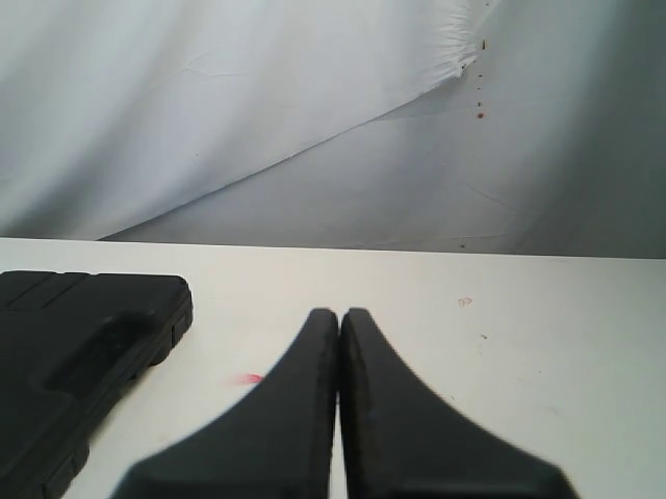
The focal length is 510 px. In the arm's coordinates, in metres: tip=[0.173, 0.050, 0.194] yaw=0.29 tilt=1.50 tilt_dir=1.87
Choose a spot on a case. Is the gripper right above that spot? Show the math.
Case: at (74, 353)
Where the gripper would land: below the picture
Gap right in the picture ≈ -0.215 m
Gap up in the picture ≈ 0.245 m
Picture right, in the arm's axes = (cos(yaw), sin(yaw)) = (cos(0.29), sin(0.29)) = (0.958, 0.286)
Picture up, in the arm's axes = (-sin(yaw), cos(yaw)) = (-0.286, 0.958)
Move = gap right × picture right + gap up × picture up = -0.215 × (0.958, 0.286) + 0.245 × (-0.286, 0.958) = (-0.276, 0.173) m
New position = tip + move = (0.173, 0.050) + (-0.276, 0.173) = (-0.103, 0.223) m
Length of the move = √((-0.276)² + 0.173²) = 0.326 m
Lined up (within 0.02 m)? 0.326 ≥ 0.02, so no
